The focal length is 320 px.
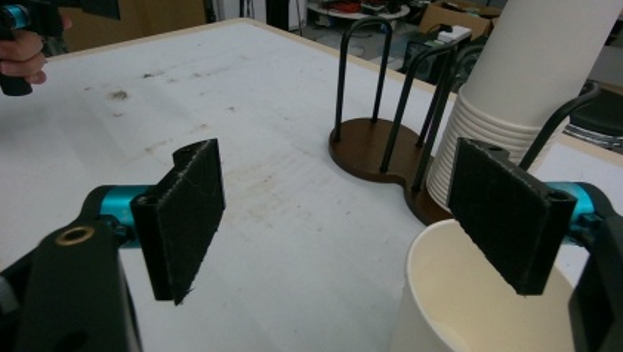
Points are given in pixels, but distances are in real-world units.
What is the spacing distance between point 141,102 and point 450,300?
1.360 feet

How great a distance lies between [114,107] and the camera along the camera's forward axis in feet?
1.332

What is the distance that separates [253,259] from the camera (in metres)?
0.246

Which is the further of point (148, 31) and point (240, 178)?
point (148, 31)

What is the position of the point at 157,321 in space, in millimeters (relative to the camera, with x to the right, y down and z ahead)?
(-99, 94, 206)

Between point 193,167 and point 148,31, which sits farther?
point 148,31

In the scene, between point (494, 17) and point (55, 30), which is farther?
point (494, 17)

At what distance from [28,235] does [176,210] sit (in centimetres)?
26.2

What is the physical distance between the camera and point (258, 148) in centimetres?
35.3

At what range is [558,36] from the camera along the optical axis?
0.182 meters

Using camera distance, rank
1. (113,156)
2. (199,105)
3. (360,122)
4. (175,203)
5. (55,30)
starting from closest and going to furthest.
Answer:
(175,203), (55,30), (113,156), (360,122), (199,105)

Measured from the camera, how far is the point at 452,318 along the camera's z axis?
0.207 metres

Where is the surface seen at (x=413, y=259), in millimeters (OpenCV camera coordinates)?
(49, 40, 155)

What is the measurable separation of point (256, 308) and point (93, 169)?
0.225m

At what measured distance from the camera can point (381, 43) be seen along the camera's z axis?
2.623m

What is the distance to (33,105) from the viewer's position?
1.308 ft

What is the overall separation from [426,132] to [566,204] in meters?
0.291

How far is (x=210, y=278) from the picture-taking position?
23.1cm

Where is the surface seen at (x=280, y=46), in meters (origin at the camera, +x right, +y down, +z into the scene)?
(-0.058, -0.242, 0.598)

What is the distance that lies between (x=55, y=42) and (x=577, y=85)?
2.307 m

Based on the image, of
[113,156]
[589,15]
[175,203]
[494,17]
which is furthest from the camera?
[494,17]

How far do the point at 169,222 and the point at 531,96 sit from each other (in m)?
0.223

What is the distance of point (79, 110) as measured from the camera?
396 mm
